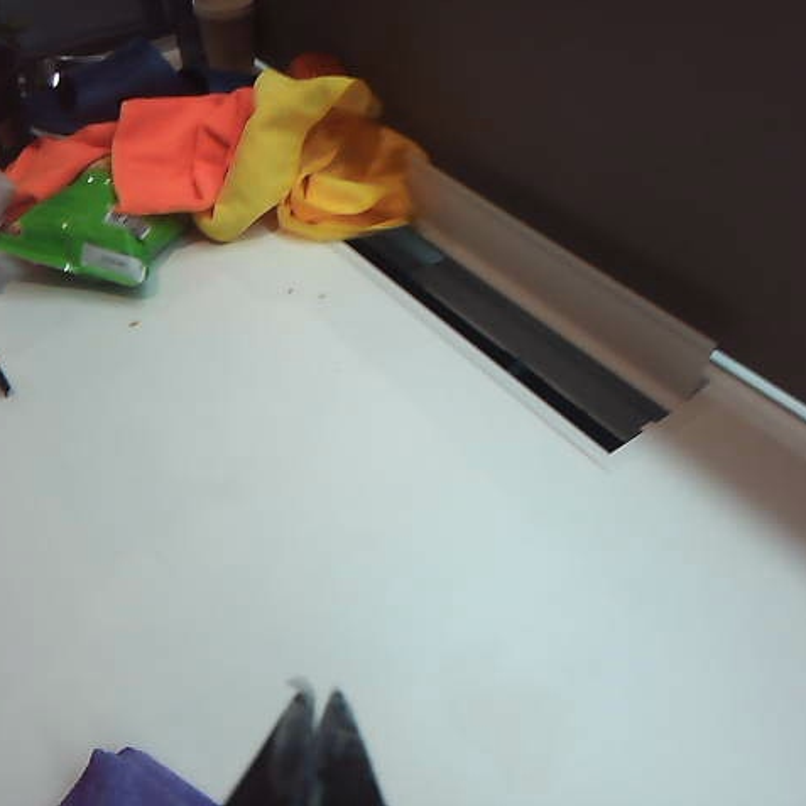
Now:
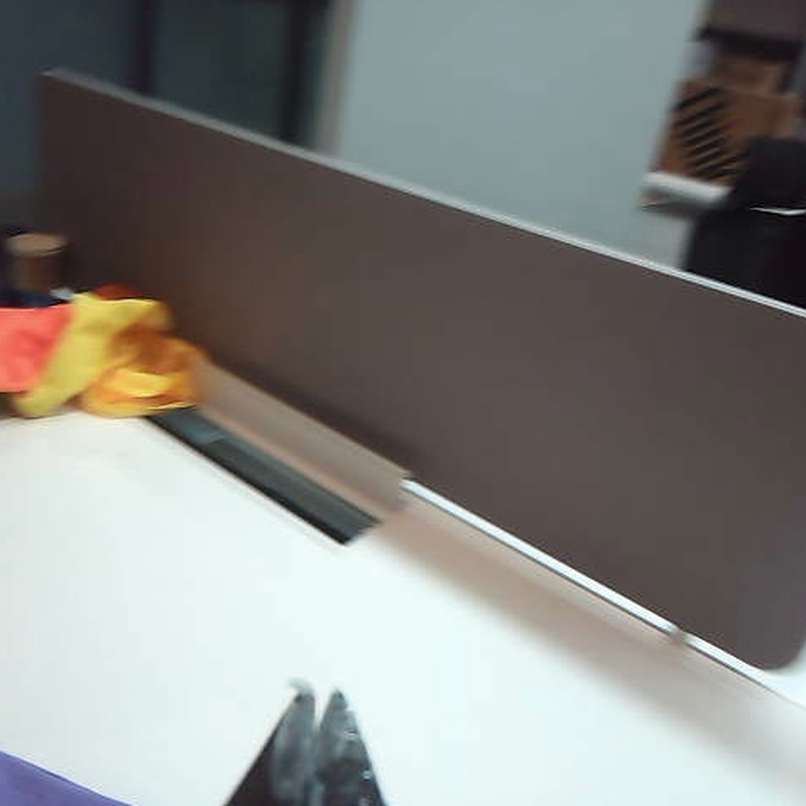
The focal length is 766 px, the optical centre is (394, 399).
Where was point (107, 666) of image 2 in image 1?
[284, 621]
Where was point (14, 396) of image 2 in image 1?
[195, 216]
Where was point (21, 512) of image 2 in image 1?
[197, 379]
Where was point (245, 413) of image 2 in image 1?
[477, 236]
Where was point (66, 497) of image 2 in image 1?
[251, 358]
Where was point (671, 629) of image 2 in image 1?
out of view
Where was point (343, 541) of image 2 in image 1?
[611, 448]
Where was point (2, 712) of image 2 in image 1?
[154, 679]
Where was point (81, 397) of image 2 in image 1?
[274, 215]
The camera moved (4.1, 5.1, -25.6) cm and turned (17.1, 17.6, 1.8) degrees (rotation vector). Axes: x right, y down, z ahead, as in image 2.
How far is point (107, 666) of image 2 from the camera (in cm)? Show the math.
Same point in image 1: (284, 621)
Lens distortion: small
Corrected for the turn = (284, 621) rotated by (-17.1, -17.6, -1.8) degrees = (-5, 955)
Shift in y = 955 - 666 = 289 px
Pixels from centre = 955 - 399 = 556 px
Depth = (focal length × move down - pixels from centre × move ahead) / shift = (766 × 5.1 - 556 × (-25.6)) / 289 = (3906.6 - (-14233.6)) / 289 = 18140.2 / 289 = 62.8 cm
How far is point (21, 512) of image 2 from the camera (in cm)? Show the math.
Same point in image 1: (197, 379)
Lens distortion: small
Corrected for the turn = (197, 379) rotated by (-17.1, -17.6, -1.8) degrees = (-99, 641)
Shift in y = 641 - 512 = 129 px
Pixels from centre = 641 - 399 = 242 px
Depth = (focal length × move down - pixels from centre × move ahead) / shift = (766 × 5.1 - 242 × (-25.6)) / 129 = (3906.6 - (-6195.2)) / 129 = 10101.8 / 129 = 78.3 cm
